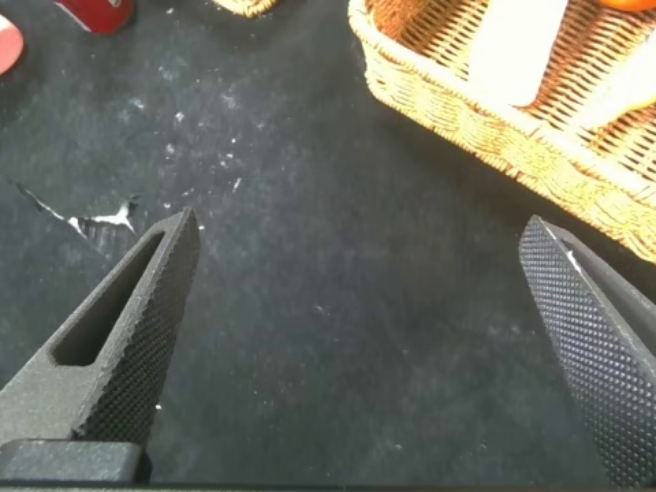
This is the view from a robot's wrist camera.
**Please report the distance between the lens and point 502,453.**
24.3 cm

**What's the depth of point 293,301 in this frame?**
29.5 cm

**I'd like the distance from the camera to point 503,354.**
25.6 cm

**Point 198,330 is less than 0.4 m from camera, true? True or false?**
true

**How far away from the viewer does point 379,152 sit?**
30.7 cm

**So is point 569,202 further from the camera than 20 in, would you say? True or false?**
false

